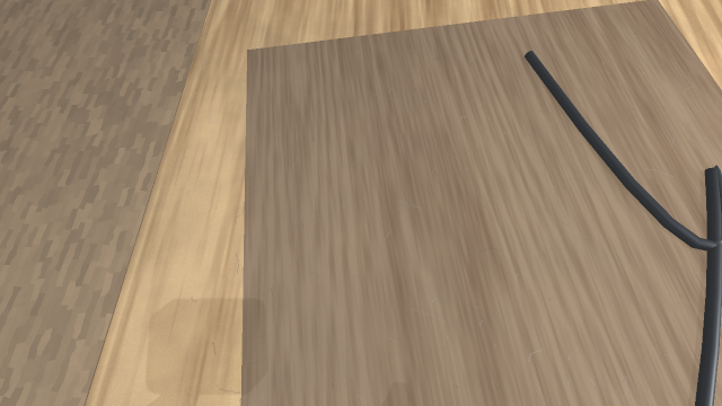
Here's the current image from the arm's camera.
The camera sees the point at (119, 226) at a depth of 43.1 inches.
The segment joining the point at (377, 87) and the point at (556, 276) has a length of 6.8 inches.
Of the point at (662, 311) and the point at (377, 87), the camera is farther from the point at (377, 87).
Of the point at (299, 134) and the point at (178, 52), the one with the larger depth is the point at (178, 52).
The direct distance between the point at (119, 226) and the point at (604, 138) works out to 44.2 inches.
Weighing the point at (556, 276) against the point at (604, 138) for camera distance, the nearer is the point at (556, 276).
